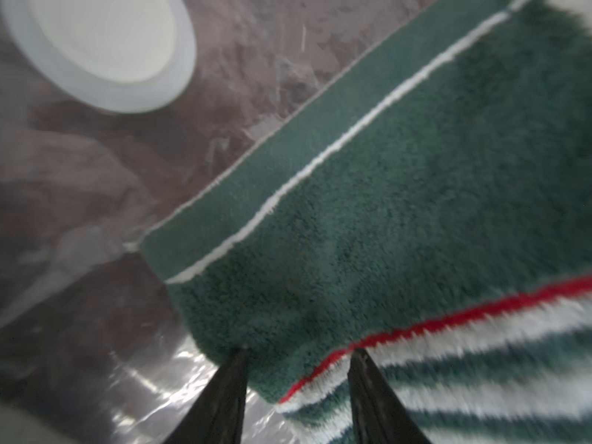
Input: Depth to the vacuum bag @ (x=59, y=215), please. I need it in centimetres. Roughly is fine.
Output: 9 cm
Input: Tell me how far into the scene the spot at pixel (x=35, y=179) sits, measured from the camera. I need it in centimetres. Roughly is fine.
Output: 9 cm
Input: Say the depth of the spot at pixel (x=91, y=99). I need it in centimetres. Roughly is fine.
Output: 8 cm
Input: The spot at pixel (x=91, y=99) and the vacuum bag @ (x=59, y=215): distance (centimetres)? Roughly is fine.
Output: 4 cm
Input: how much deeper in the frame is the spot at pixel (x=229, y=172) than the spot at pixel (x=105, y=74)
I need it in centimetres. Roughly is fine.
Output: 4 cm
